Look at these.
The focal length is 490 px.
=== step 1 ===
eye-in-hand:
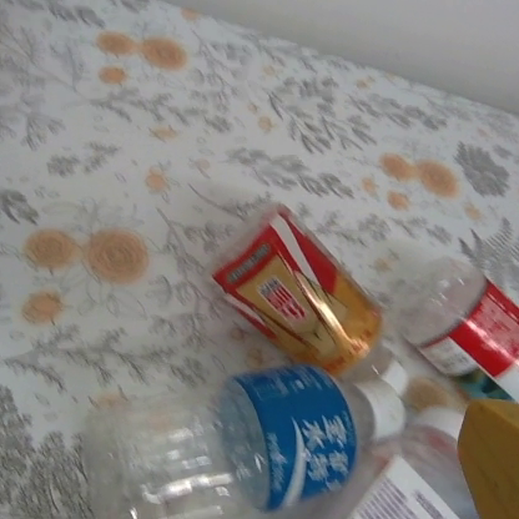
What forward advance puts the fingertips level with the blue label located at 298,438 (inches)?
3.7 in

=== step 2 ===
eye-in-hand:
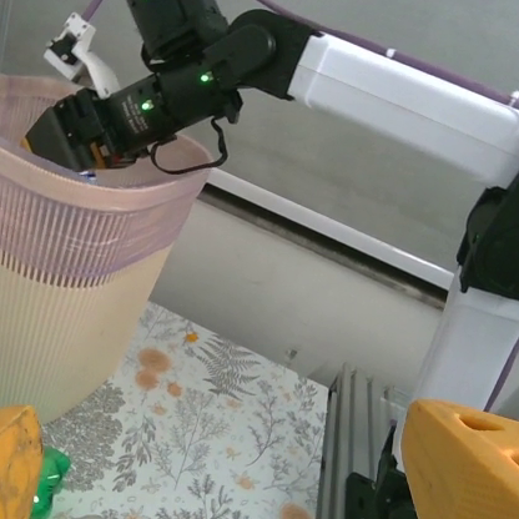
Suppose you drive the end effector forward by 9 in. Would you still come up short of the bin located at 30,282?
Yes

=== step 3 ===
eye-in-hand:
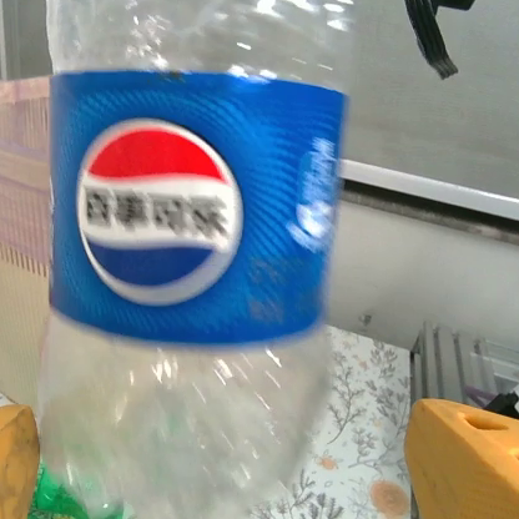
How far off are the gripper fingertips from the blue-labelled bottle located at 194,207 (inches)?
1.8 in

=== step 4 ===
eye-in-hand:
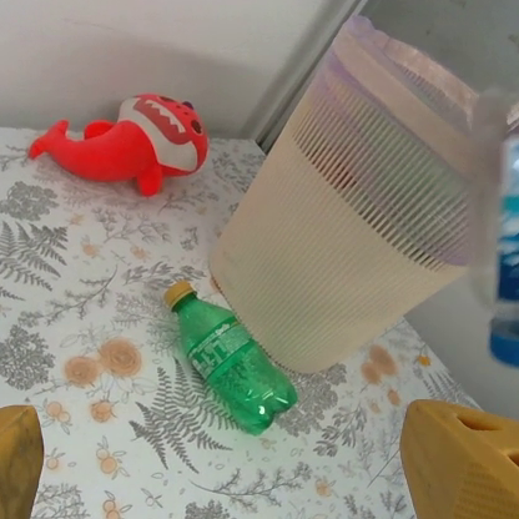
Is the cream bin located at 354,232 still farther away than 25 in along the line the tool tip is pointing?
No

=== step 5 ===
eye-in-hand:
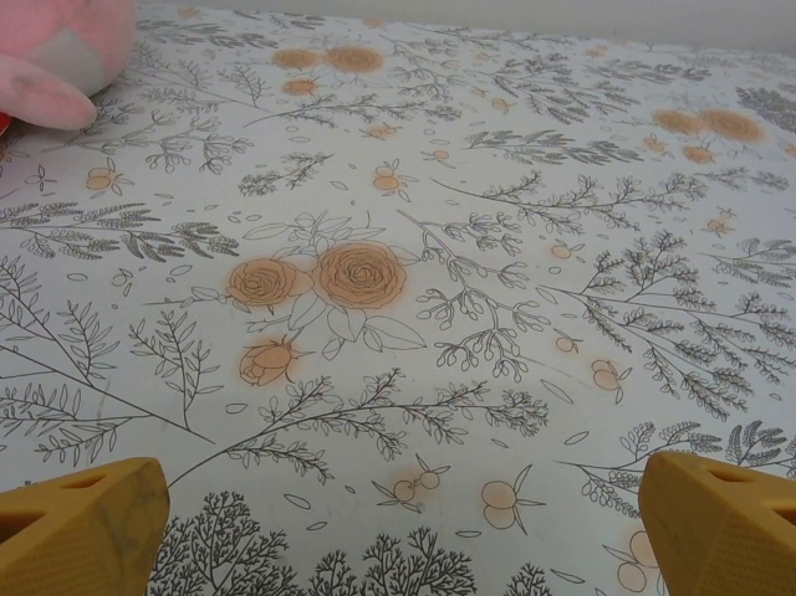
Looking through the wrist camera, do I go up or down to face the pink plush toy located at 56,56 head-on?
Up

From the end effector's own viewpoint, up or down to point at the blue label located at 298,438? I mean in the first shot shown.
Down

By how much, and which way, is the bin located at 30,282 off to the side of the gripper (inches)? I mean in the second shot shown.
6.3 in left

